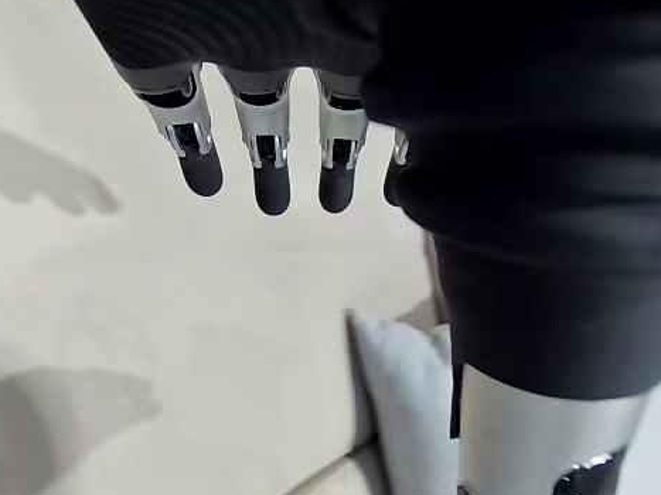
Operator: What's the depth to the spot at (x=183, y=406)? Answer in inches. Use a full sentence.
Robot: The spot at (x=183, y=406) sits 11.5 inches from the camera.
Operator: What depth would a depth sensor at the camera report for the spot at (x=341, y=480)? Answer in inches. Use a full sentence.
Robot: The z-distance from the camera to the spot at (x=341, y=480) is 16.5 inches.
Operator: If I'm looking through this camera, how far away is the spot at (x=586, y=463)? Answer in inches. Use a full sentence.
Robot: Looking through the camera, the spot at (x=586, y=463) is about 2.6 inches away.
Operator: Which one's further back, the spot at (x=143, y=74) or the spot at (x=323, y=369)? Use a full sentence.
Robot: Depth comparison of the spot at (x=143, y=74) and the spot at (x=323, y=369): the farther is the spot at (x=323, y=369).
